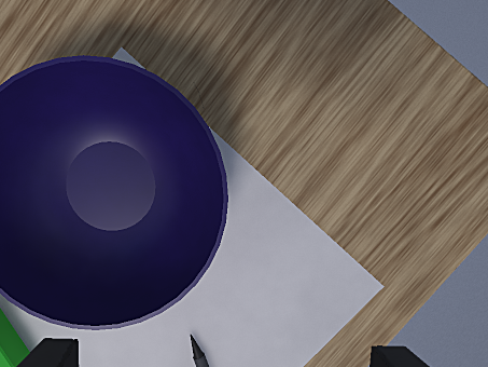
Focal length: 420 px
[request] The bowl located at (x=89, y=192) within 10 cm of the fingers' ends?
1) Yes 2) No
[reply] 2
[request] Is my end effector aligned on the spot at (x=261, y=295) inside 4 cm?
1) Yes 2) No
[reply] 2
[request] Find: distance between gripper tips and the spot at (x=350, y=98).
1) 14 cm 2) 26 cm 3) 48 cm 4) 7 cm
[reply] 2
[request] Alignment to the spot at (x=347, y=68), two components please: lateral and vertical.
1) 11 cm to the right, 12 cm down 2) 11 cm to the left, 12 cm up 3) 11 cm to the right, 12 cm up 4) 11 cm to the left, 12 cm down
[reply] 3
